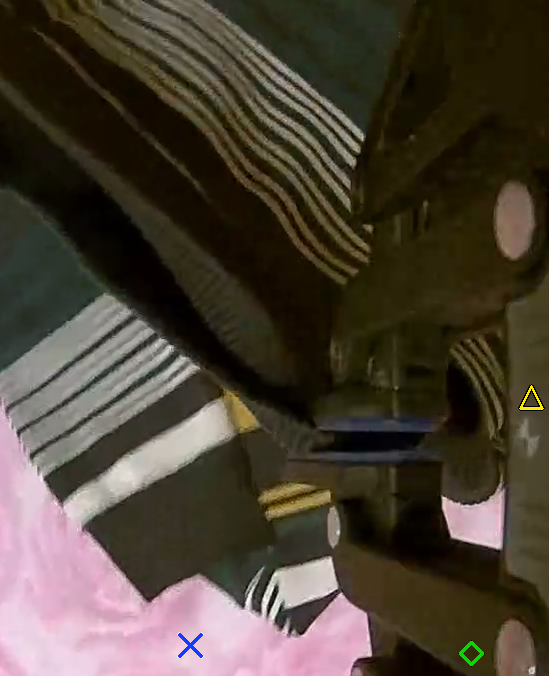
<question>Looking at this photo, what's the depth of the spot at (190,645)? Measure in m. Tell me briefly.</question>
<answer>Roughly 0.366 m.</answer>
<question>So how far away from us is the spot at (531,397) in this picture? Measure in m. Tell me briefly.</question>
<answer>About 0.068 m.</answer>
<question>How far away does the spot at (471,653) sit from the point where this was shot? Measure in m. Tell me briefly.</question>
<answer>Estimated at 0.072 m.</answer>
